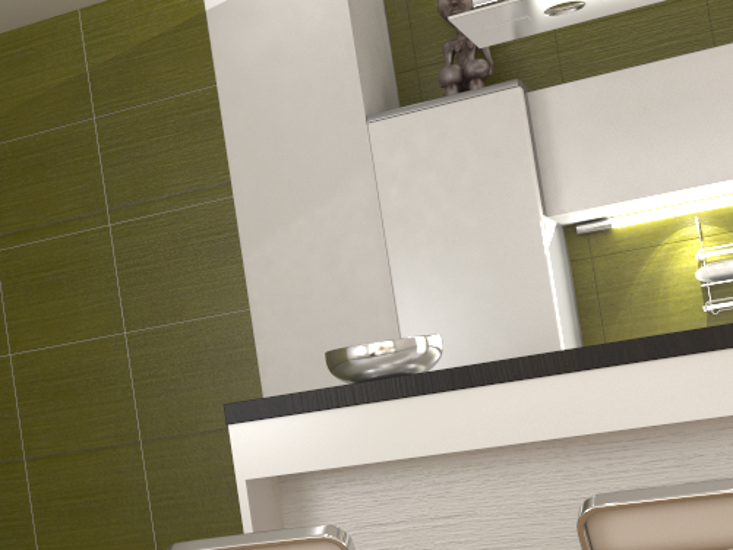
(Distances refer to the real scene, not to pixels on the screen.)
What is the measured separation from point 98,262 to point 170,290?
0.32 m

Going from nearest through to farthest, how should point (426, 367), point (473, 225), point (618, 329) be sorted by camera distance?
point (426, 367) < point (473, 225) < point (618, 329)

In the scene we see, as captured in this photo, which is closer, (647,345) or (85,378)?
(647,345)

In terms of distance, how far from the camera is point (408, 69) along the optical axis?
504 centimetres

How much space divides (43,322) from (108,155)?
69 centimetres

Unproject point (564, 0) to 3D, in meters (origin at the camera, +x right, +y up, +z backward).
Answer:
(0.48, 0.67, -3.30)

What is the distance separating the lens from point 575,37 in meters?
4.85

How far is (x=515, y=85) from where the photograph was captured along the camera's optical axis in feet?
14.5

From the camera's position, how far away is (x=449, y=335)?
14.6ft

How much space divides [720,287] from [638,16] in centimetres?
100

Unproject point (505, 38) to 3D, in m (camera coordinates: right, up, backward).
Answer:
(0.36, 0.62, -3.54)

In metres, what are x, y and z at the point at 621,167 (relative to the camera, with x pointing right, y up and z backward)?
(0.84, 0.35, -4.44)

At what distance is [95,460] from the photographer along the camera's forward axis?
484 cm

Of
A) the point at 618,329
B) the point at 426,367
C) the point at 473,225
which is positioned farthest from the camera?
the point at 618,329

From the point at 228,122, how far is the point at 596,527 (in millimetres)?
2774

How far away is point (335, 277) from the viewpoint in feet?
15.0

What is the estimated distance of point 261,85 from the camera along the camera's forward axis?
4.71 meters

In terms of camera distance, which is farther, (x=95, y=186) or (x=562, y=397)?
(x=95, y=186)

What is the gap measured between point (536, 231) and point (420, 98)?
899 mm

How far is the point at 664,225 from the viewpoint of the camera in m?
4.71

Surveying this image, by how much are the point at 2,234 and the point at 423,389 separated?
2547mm

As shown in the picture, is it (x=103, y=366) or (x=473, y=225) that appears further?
(x=103, y=366)

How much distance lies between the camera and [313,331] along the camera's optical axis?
460 cm
